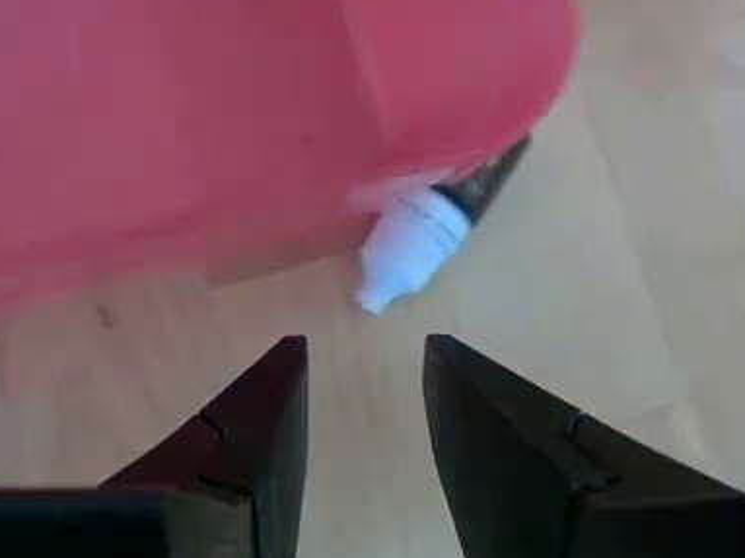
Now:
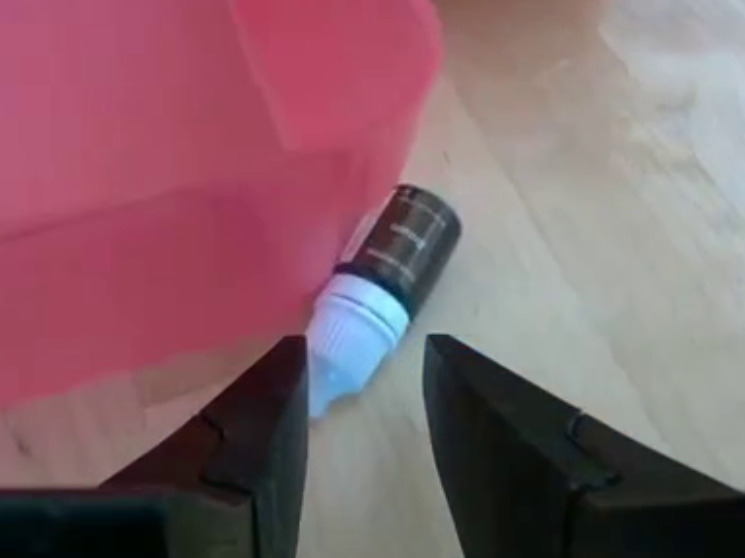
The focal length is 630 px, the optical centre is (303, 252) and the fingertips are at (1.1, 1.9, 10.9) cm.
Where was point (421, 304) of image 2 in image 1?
[482, 213]
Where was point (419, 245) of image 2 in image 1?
[488, 163]
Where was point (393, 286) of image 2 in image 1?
[460, 201]
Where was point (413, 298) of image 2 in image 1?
[476, 209]
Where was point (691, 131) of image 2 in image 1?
out of view
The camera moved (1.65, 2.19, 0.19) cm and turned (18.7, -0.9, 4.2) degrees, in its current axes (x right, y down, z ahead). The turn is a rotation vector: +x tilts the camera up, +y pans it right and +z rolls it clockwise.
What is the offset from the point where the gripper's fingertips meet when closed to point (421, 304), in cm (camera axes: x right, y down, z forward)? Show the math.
Same point in image 1: (482, 213)
Lens distortion: small
Without the rotation = (482, 213) rotated by (-18.7, 0.9, -4.2) degrees = (503, 409)
Shift in y = 409 - 304 = 105 px
Pixels from centre = 409 - 252 = 157 px
Depth = (focal length · move down - pixels from centre · move ahead) / shift = (630 · 2.19 - 157 · 0.19) / 105 = (1379.7 - 29.83) / 105 = 1349.87 / 105 = 12.9 cm
Right of the camera = (x - centre x) · depth / focal length = (421 - 303) · 12.9 / 630 = 2.4 cm
Down from the camera = (y - centre y) · depth / focal length = (304 - 252) · 12.9 / 630 = 1.1 cm
Offset = (right, down, depth) - fingertips = (2.4, 1.1, 12.9) - (1.1, 1.9, 10.9) = (1.3, -0.8, 2.0) cm
Would closing now pinch that exact spot? no
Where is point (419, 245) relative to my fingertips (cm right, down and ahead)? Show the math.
Same point in image 1: (488, 163)
Lens distortion: small
Without the rotation = (488, 163) rotated by (-18.7, 0.9, -4.2) degrees = (500, 356)
Shift in y = 356 - 245 = 111 px
Pixels from centre = 356 - 252 = 104 px
Depth = (focal length · move down - pixels from centre · move ahead) / shift = (630 · 2.19 - 104 · 0.19) / 111 = (1379.7 - 19.76) / 111 = 1359.94 / 111 = 12.3 cm
Right of the camera = (x - centre x) · depth / focal length = (419 - 303) · 12.3 / 630 = 2.3 cm
Down from the camera = (y - centre y) · depth / focal length = (245 - 252) · 12.3 / 630 = -0.1 cm
Offset = (right, down, depth) - fingertips = (2.3, -0.1, 12.3) - (1.1, 1.9, 10.9) = (1.2, -2.0, 1.4) cm
Would closing now pinch that exact spot? no
